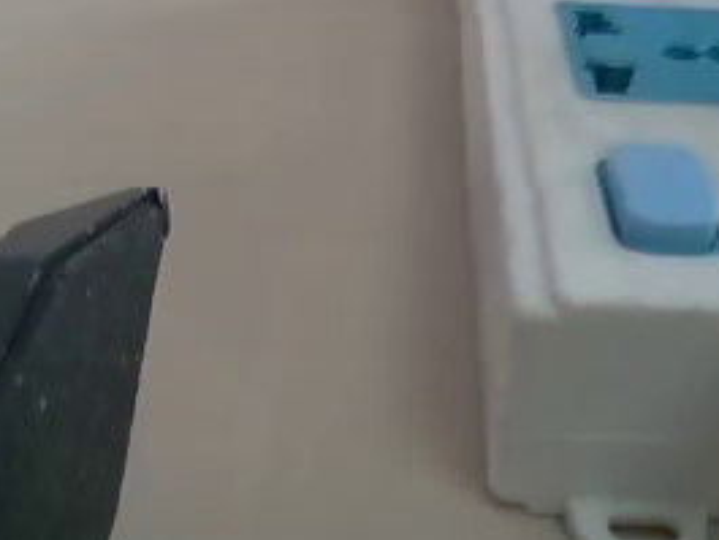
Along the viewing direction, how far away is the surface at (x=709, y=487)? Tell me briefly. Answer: 0.132 m.
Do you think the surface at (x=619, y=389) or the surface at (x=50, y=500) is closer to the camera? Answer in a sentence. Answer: The nearer one is the surface at (x=50, y=500).
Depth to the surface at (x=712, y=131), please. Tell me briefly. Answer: Estimated at 0.144 m.
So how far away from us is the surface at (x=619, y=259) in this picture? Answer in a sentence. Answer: That's 0.121 m.
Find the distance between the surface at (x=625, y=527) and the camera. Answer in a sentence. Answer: It's roughly 0.137 m from the lens.
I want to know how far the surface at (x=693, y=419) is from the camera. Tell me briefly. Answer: Looks like 0.125 m.
